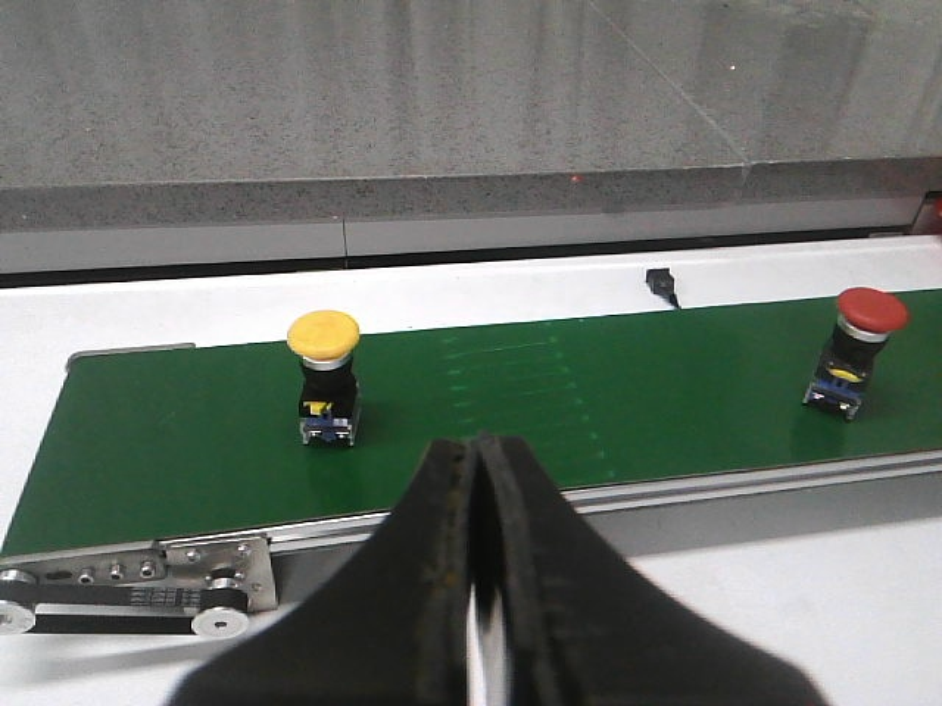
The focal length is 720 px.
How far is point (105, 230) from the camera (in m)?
0.62
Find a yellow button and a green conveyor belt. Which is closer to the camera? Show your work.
Yellow button: pixel (321, 334), depth ≈ 37.6 cm
Green conveyor belt: pixel (168, 441), depth ≈ 41.7 cm
Comparison: 37.6 < 41.7
Answer: yellow button
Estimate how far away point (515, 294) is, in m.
0.66
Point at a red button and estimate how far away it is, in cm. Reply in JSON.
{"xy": [872, 309], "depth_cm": 40.9}
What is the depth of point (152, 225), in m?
0.62
